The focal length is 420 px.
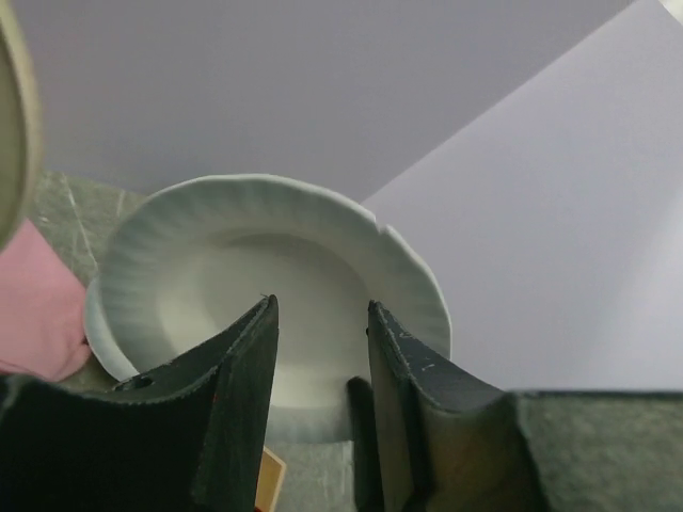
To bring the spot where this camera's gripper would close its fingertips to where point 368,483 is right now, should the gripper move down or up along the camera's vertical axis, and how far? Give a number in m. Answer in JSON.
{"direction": "down", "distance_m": 0.120}

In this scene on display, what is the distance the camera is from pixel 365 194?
40.00 inches

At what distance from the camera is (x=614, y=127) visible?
0.761 meters

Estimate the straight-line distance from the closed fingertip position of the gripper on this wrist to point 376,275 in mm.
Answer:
84

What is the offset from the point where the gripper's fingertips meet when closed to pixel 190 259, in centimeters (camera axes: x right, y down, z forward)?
(-7.8, -1.7, 8.3)

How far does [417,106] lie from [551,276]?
16.31 inches

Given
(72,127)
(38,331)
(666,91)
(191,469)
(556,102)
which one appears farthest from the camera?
(556,102)

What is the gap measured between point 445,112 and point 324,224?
2.433 ft

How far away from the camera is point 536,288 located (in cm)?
79.7

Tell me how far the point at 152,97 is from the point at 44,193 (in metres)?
0.198

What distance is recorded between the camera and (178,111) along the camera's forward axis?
60.8 cm

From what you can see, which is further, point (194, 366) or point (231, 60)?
point (231, 60)

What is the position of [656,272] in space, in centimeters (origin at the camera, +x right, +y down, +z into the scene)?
(53.7, 2.4, 70.0)

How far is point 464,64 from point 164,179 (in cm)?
57.4

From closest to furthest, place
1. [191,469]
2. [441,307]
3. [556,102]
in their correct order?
1. [191,469]
2. [441,307]
3. [556,102]

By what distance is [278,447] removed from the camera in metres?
0.651

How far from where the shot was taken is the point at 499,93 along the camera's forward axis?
87.3 cm

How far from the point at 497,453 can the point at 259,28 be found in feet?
2.022

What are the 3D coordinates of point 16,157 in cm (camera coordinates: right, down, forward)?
(-12.9, -4.1, 16.5)

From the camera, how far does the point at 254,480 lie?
0.110 m

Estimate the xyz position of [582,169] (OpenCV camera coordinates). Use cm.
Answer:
(45.7, -16.9, 78.1)

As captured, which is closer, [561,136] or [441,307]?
[441,307]

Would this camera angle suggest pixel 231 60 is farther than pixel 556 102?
No

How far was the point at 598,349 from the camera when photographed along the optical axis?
2.395ft

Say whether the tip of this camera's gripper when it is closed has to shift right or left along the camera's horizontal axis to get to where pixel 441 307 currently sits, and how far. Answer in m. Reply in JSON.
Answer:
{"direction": "right", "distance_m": 0.059}

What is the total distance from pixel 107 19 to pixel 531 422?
0.589 meters

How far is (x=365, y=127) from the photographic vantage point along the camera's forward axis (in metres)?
0.801
